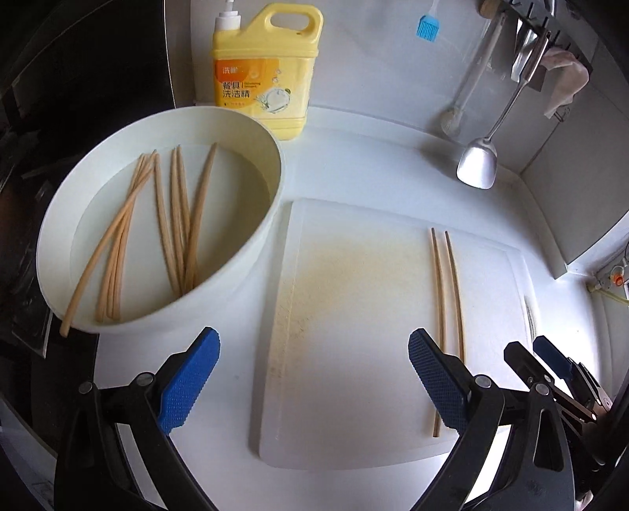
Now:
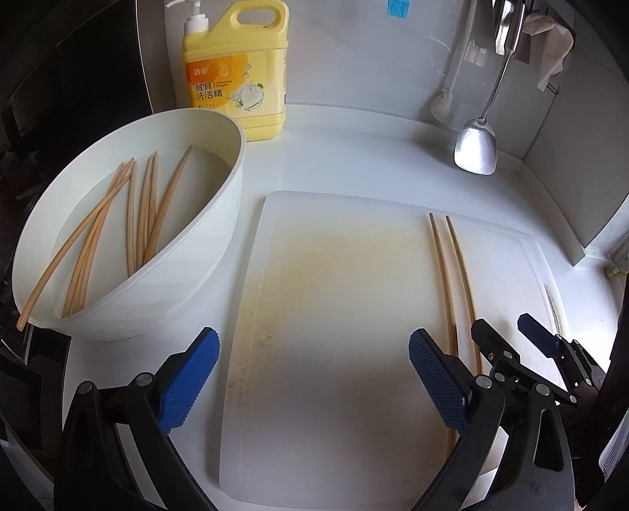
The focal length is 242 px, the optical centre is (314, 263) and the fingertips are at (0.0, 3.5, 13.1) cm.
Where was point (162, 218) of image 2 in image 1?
[198, 219]
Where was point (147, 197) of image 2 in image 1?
[177, 195]
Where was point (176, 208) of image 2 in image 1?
[210, 209]
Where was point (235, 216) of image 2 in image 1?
[271, 223]
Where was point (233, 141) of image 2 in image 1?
[264, 147]
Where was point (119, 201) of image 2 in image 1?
[145, 195]
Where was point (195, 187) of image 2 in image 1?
[227, 188]
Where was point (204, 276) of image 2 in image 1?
[244, 277]
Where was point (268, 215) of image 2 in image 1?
[296, 220]
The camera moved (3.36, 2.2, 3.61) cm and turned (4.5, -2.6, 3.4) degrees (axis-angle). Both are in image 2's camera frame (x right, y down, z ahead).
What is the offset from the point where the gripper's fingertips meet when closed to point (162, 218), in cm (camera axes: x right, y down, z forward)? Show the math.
Match in image 1: (198, 219)
Lens distortion: too large to triangulate
Estimated depth: about 19.1 cm
Right of the camera: about -14.3 cm
Down from the camera: about -4.2 cm
From the fingertips = (right, down, depth) - fingertips = (-14.3, -4.2, 19.1) - (0.0, 3.5, 13.1) = (-14.3, -7.7, 6.0) cm
Between the fingers? no
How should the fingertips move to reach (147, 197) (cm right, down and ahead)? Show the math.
Match in image 1: (177, 195)
Lens distortion: too large to triangulate
Estimated depth: about 20.9 cm
Right of the camera: about -18.1 cm
Down from the camera: about -7.1 cm
From the fingertips = (right, down, depth) - fingertips = (-18.1, -7.1, 20.9) - (0.0, 3.5, 13.1) = (-18.1, -10.6, 7.8) cm
Between the fingers? no
